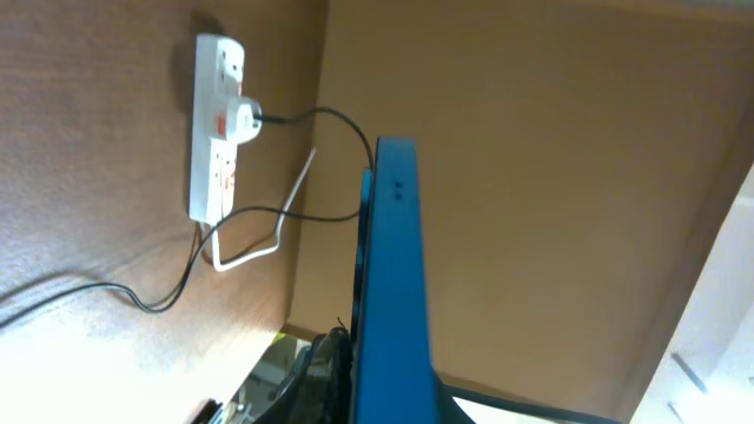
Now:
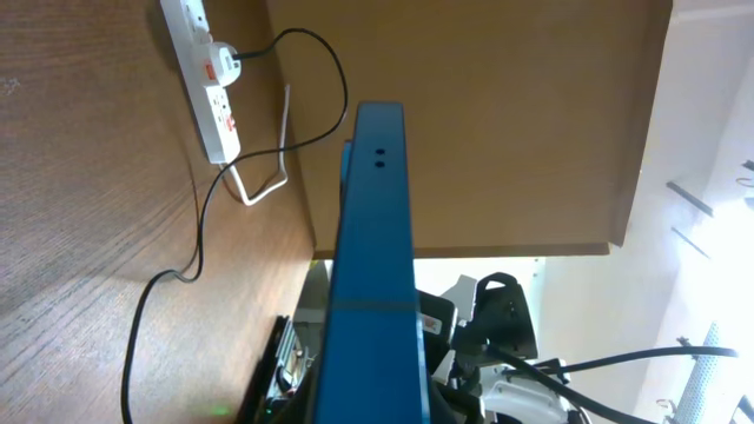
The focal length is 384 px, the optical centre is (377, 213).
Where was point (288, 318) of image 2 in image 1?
[221, 404]
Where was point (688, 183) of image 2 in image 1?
[697, 358]
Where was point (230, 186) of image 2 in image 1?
[204, 246]
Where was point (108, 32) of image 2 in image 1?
[113, 56]
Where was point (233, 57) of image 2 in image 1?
[255, 116]
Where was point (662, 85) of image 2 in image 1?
hidden
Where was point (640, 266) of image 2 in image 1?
out of view
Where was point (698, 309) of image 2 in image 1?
out of view
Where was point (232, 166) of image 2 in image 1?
[216, 225]
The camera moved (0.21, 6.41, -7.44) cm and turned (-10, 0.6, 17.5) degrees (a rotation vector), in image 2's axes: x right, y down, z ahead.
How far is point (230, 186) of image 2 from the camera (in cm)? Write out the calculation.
In image 1: (204, 246)
Lens distortion: small
Without the rotation = (204, 246) rotated by (10, -0.6, -17.5) degrees = (209, 231)
Disparity in y = 231 − 186 = 45 px
Pixels from centre = 231 − 213 = 18 px
Depth = (focal length × move down − pixels from centre × move ahead) ÷ disparity = (384 × 6.41 − 18 × (-7.44)) ÷ 45 = (2461.44 − (-133.92)) ÷ 45 = 2595.36 ÷ 45 = 57.7 cm
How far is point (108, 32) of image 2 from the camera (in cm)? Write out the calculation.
In image 1: (113, 56)
Lens distortion: small
Without the rotation = (113, 56) rotated by (10, -0.6, -17.5) degrees = (39, 69)
Disparity in x = 39 − 108 = -69 px
Pixels from centre = 39 − 377 = -338 px
Depth = (focal length × move right − pixels from centre × move ahead) ÷ disparity = (384 × 0.21 − (-338) × (-7.44)) ÷ (-69) = (80.64 − 2514.72) ÷ (-69) = -2434.08 ÷ (-69) = 35.3 cm
